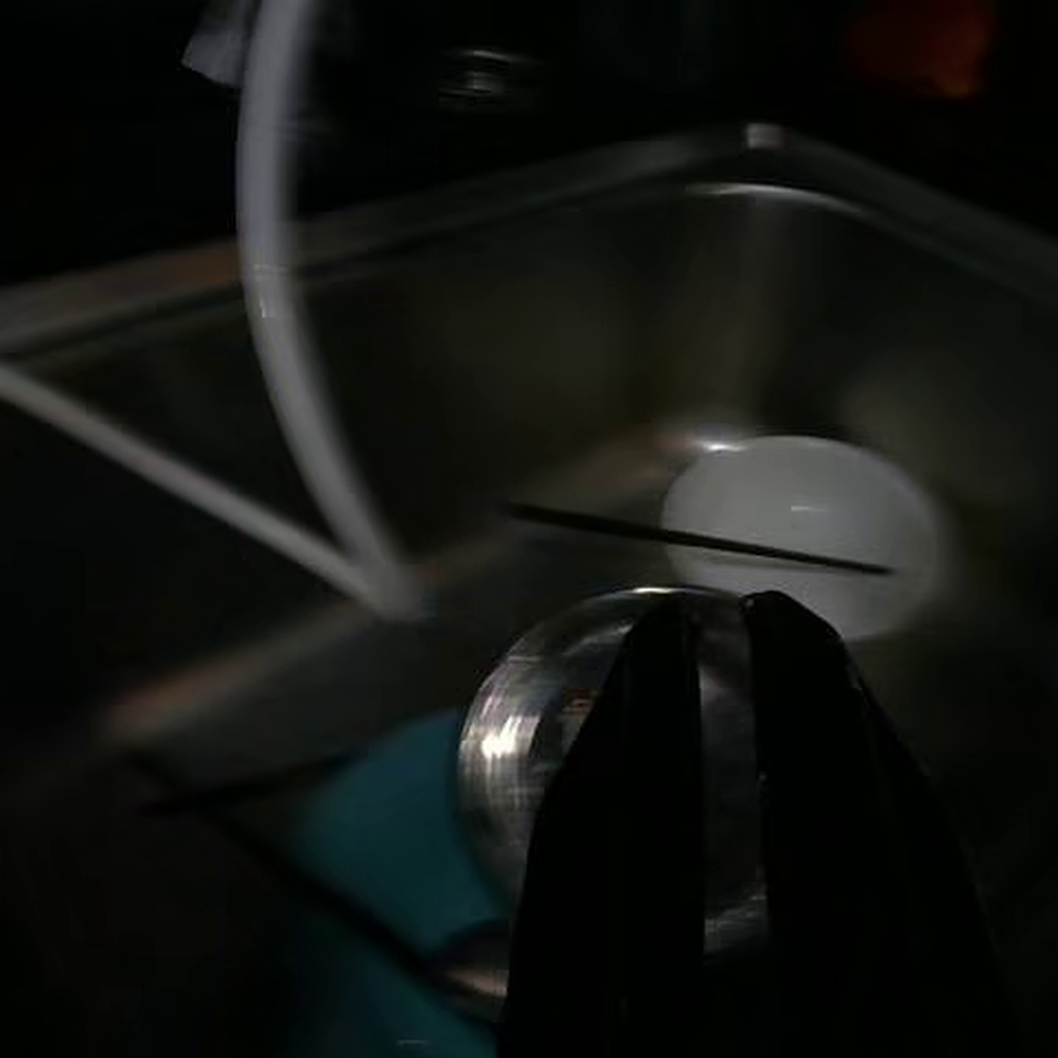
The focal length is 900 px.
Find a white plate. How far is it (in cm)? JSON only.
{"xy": [803, 508], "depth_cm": 53.1}
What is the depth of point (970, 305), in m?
0.47
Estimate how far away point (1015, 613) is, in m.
0.49
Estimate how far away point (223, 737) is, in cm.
40.6
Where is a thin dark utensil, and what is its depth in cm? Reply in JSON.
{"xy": [686, 538], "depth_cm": 50.0}
